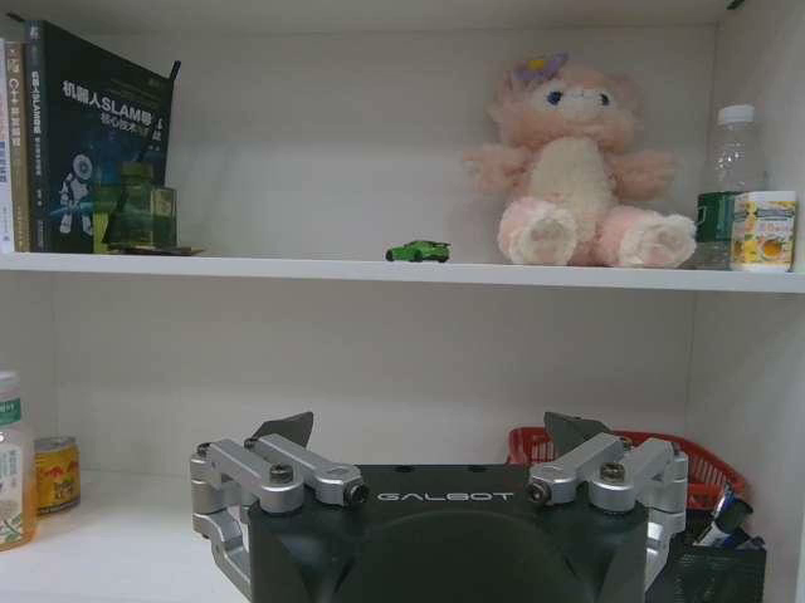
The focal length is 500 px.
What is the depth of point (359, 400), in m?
0.739
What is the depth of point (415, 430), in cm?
73.6
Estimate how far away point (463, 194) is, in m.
0.697
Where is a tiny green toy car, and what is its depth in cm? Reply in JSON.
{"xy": [418, 251], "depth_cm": 53.1}
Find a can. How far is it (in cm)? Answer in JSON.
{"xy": [54, 472], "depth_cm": 64.1}
